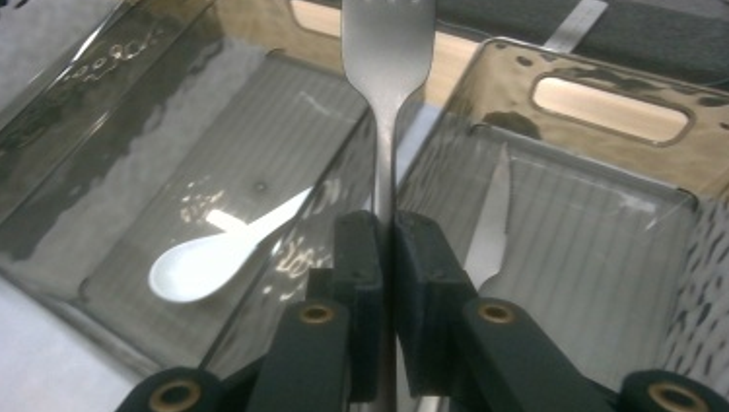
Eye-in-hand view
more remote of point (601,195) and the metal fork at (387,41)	Point (601,195)
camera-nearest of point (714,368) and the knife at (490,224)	Point (714,368)
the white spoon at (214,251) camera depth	10.5 inches
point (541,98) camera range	10.9 inches
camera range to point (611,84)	9.6 inches
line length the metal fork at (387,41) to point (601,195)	8.9 inches
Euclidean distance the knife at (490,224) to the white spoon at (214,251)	7.1 inches
